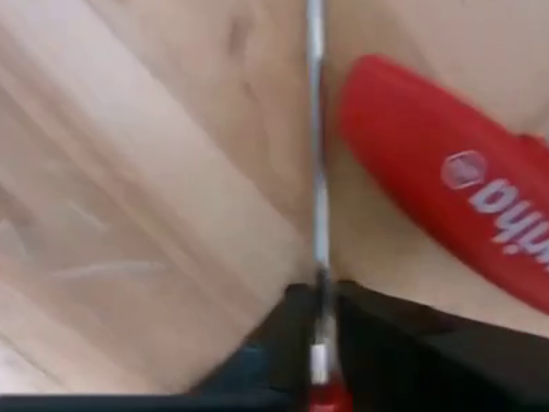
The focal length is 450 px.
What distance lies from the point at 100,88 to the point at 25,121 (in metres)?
0.016

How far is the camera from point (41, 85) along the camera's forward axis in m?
0.081

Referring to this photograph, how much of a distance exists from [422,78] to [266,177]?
0.105 feet

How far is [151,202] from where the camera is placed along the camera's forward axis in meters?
0.088

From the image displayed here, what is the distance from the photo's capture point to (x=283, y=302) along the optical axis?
0.089m

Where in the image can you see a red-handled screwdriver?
[486,197]

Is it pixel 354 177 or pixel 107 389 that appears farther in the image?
pixel 107 389

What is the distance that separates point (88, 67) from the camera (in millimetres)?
80

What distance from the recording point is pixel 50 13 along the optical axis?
0.253 feet

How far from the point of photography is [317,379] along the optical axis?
9.7cm

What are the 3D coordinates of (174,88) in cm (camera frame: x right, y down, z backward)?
(-1.7, -2.1, -8.0)

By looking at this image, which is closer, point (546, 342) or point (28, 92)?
point (546, 342)

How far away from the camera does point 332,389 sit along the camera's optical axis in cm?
9.6

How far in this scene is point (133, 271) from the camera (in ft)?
0.308

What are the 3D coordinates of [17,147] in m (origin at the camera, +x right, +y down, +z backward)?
(-0.048, -0.011, -0.086)

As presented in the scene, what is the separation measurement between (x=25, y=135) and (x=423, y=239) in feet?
0.259

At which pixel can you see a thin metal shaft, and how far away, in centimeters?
(314, 128), 8.1 centimeters

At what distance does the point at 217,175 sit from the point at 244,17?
2.8 centimetres

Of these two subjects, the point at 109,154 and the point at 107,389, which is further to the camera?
the point at 107,389
